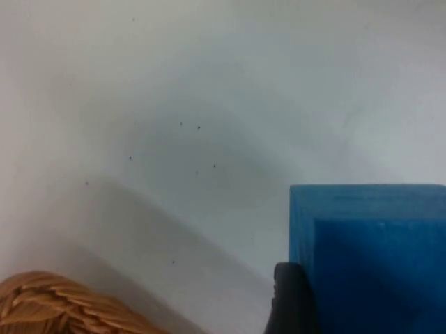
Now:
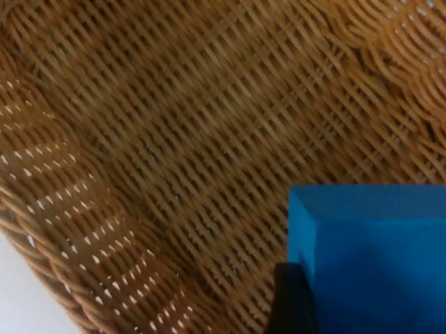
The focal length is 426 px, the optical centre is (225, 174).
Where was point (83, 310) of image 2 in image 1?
out of view
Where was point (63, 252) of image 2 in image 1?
out of view
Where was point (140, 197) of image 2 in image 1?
out of view
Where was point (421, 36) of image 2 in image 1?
out of view
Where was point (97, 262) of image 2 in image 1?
out of view
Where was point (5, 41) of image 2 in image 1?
out of view
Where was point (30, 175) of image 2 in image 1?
out of view
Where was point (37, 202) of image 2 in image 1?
out of view
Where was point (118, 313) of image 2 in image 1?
out of view
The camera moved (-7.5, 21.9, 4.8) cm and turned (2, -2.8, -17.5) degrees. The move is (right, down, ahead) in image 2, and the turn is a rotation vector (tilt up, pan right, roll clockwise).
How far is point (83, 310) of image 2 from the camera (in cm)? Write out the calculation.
Match in image 1: out of view, so can't triangulate
Estimated depth ≈ 17.1 cm
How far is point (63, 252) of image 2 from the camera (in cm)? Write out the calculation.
Match in image 1: out of view, so can't triangulate
Estimated depth ≈ 17.6 cm
